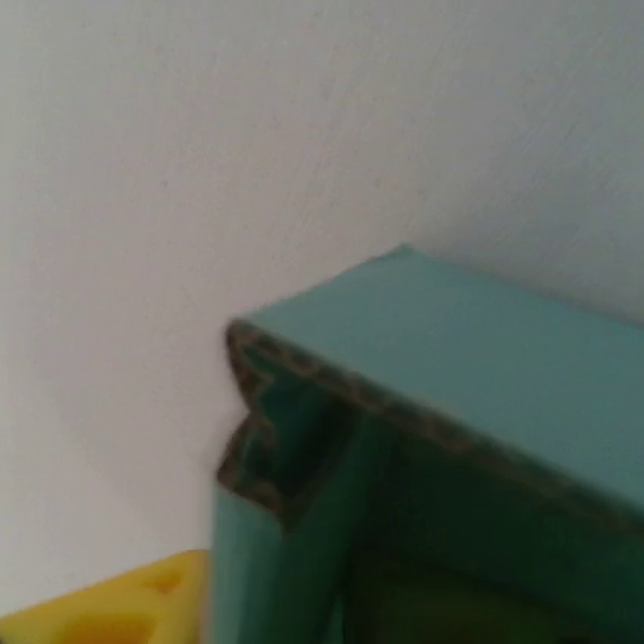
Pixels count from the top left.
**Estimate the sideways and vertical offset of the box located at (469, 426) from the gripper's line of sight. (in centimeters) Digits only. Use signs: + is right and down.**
[+1.3, -4.8]

